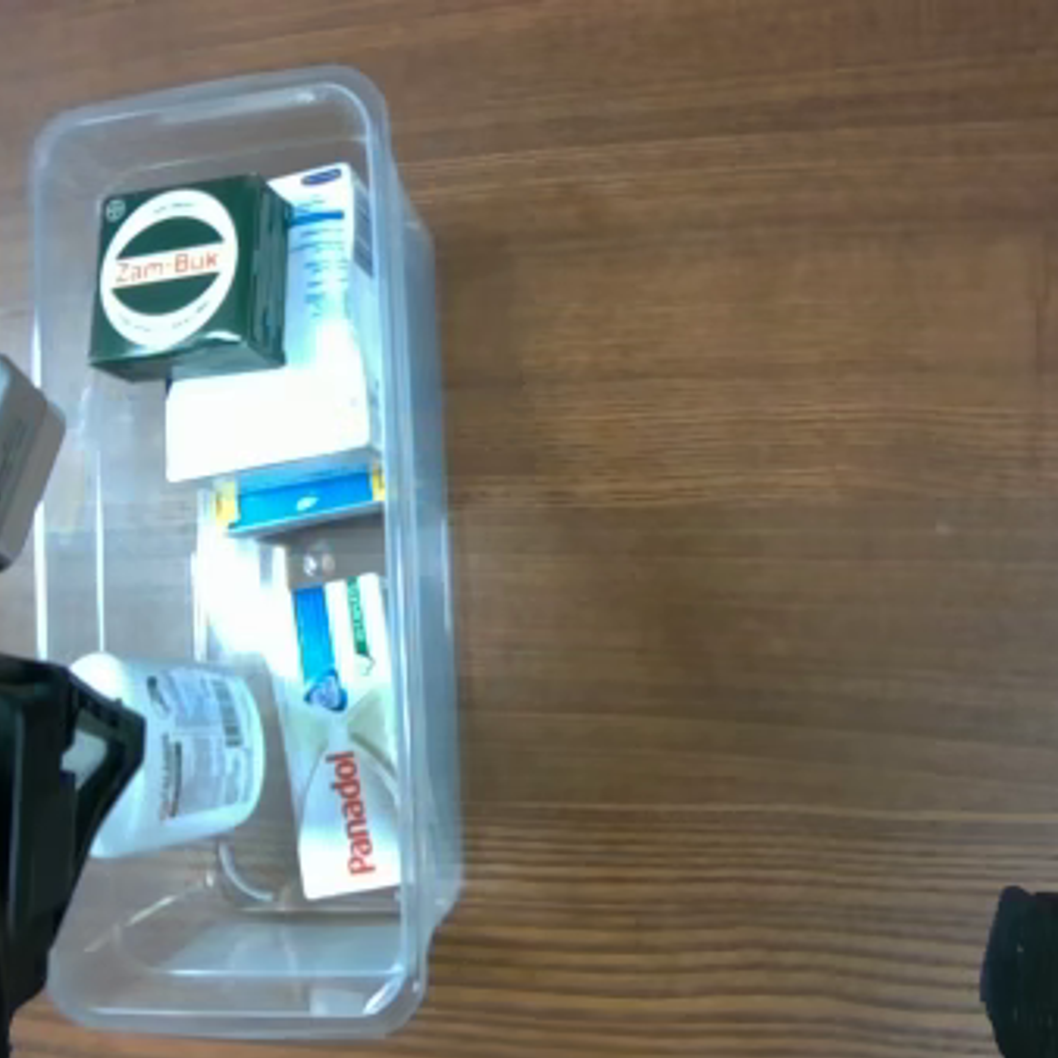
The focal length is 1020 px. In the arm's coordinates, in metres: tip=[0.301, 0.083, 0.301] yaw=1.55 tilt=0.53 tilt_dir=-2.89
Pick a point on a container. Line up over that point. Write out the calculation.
Container: at (205, 953)
Spot straight below the gripper: (651, 712)
Gap right in the image ~ -0.164 m
Gap up in the image ~ -0.089 m
Image right, in the arm's axes = (cos(yaw), sin(yaw)) = (cos(1.55), sin(1.55)) = (0.021, 1.000)
Image up, in the arm's axes = (-sin(yaw), cos(yaw)) = (-1.000, 0.021)
Move = gap right * image right + gap up * image up = -0.164 * (0.021, 1.000) + (-0.089) * (-1.000, 0.021) = (0.086, -0.166) m
Target = tip + move = (0.301, 0.083) + (0.086, -0.166) = (0.387, -0.083) m
Distance to move = sqrt(0.086**2 + (-0.166)**2) = 0.187 m
Lined up before moving (within 0.02 m)? 0.187 >= 0.02, so no
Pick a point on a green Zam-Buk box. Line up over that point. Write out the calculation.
Green Zam-Buk box: at (192, 248)
Spot straight below the gripper: (651, 712)
Gap right in the image ~ -0.149 m
Gap up in the image ~ 0.160 m
Image right, in the arm's axes = (cos(yaw), sin(yaw)) = (cos(1.55), sin(1.55)) = (0.021, 1.000)
Image up, in the arm's axes = (-sin(yaw), cos(yaw)) = (-1.000, 0.021)
Move = gap right * image right + gap up * image up = -0.149 * (0.021, 1.000) + 0.160 * (-1.000, 0.021) = (-0.163, -0.146) m
Target = tip + move = (0.301, 0.083) + (-0.163, -0.146) = (0.138, -0.063) m
Distance to move = sqrt((-0.163)**2 + (-0.146)**2) = 0.219 m
Lined up before moving (within 0.02 m)? 0.219 >= 0.02, so no
